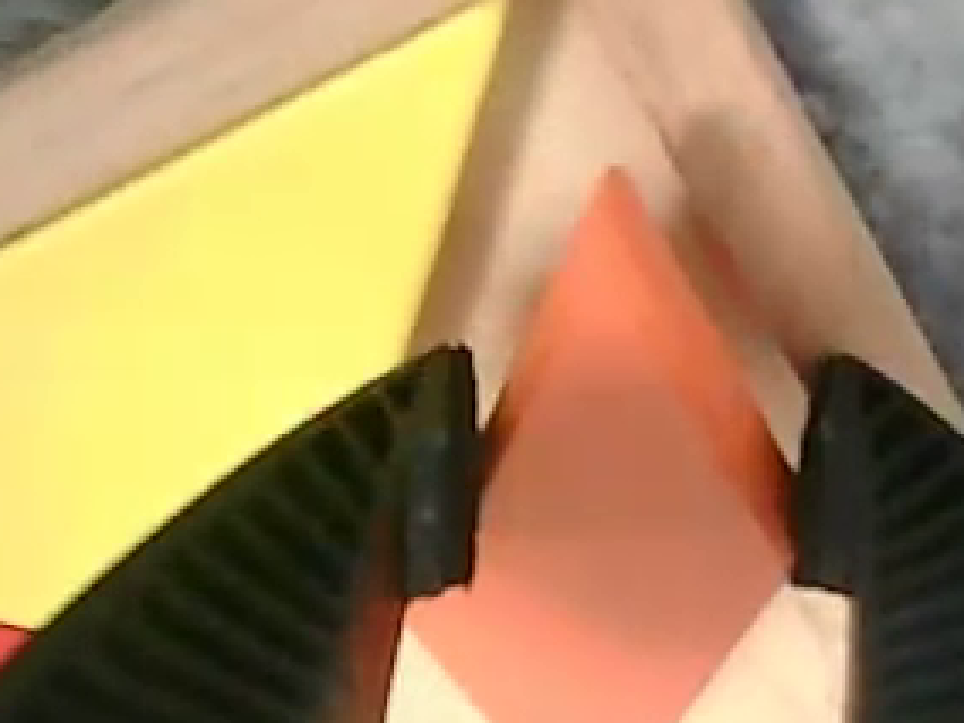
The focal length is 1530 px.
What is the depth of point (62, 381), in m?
0.13
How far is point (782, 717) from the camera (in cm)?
14.8
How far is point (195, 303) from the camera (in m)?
0.12
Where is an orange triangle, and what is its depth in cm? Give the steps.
Position in the image: (629, 544)
Endpoints: (492, 457), (782, 581)
Size in pixels = sqrt((782 - 492)^2 + (581 - 457)^2) = 315 px
Actual size ≈ 2.5 cm
Depth = focal length * actual size / size in pixels = 1530 * 2.5 / 315 = 12.1 cm
